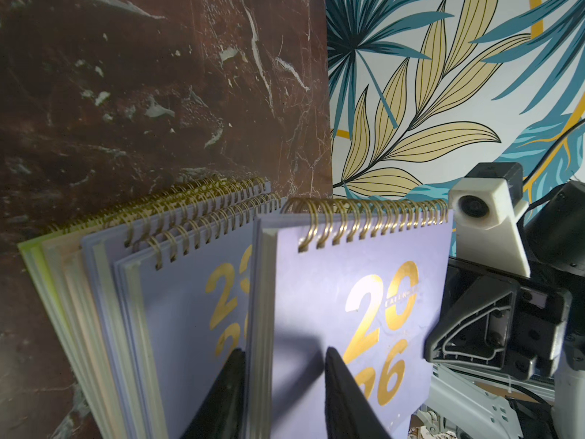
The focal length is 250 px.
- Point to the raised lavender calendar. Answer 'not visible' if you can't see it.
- (359, 303)
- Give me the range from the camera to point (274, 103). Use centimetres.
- 34.1 centimetres
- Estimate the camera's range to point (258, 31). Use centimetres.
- 29.7 centimetres
